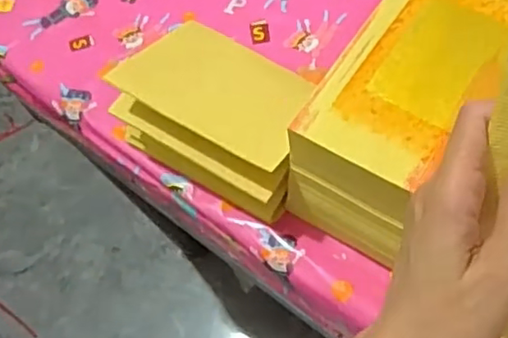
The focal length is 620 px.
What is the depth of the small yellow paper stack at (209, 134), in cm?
51.5
